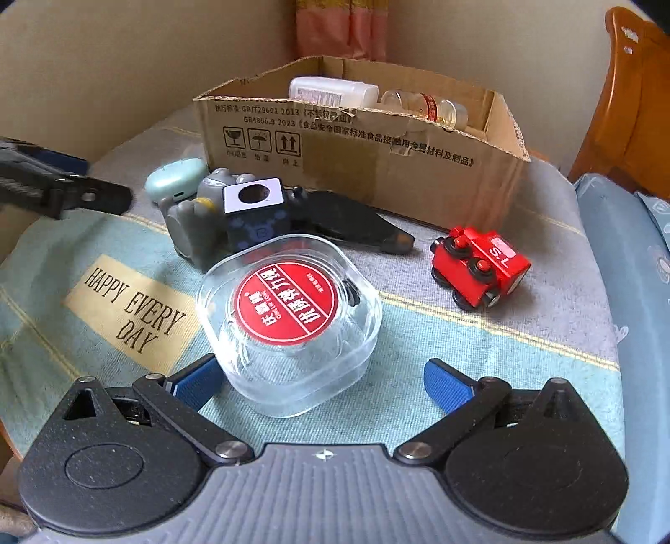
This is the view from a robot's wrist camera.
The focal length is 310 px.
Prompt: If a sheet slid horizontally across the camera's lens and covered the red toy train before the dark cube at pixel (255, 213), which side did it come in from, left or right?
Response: Right

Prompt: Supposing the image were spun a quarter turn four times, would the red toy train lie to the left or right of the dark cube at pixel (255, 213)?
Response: Right

